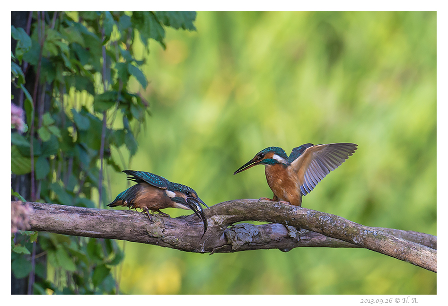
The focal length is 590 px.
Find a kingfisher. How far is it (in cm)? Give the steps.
Pixel: (298, 168)
Endpoints: (234, 174), (356, 148)
Size in pixels = √((356 - 234)² + (174 - 148)²) = 125 px
Real size ≈ 11.7 cm
Distance from the camera = focal length × real size / size in pixels = 590 × 11.7 / 125 = 55.2 cm
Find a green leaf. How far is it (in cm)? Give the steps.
Pixel: (177, 19)
Endpoints: (155, 15), (193, 21)
Size in pixels = √((193 - 155)² + (21 - 15)²) = 38 px
Real size ≈ 4.2 cm
Distance from the camera = focal length × real size / size in pixels = 590 × 4.2 / 38 = 65.2 cm
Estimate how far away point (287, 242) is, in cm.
58.0
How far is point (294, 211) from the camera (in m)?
0.511
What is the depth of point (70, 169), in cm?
71.0
